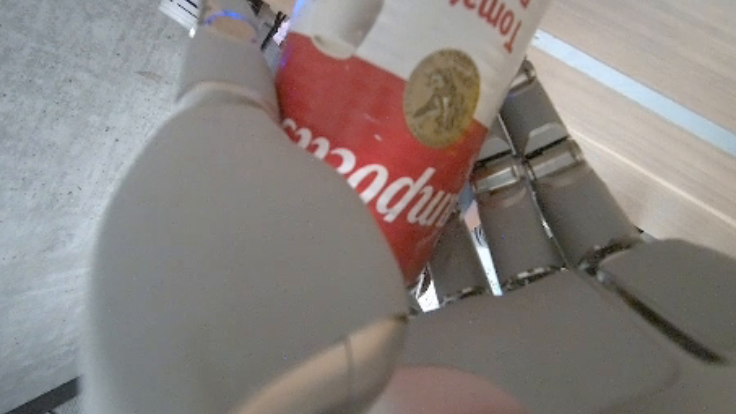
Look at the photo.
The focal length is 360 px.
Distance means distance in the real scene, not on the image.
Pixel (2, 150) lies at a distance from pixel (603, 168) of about one hundred twenty-six centimetres.
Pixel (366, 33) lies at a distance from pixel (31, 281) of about one hundred fifty-six centimetres.
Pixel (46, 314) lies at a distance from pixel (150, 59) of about ninety-two centimetres.
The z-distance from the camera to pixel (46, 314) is one hundred twenty-nine centimetres.
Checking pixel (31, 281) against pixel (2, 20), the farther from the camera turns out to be pixel (31, 281).
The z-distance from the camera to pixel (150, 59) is one hundred twelve centimetres.
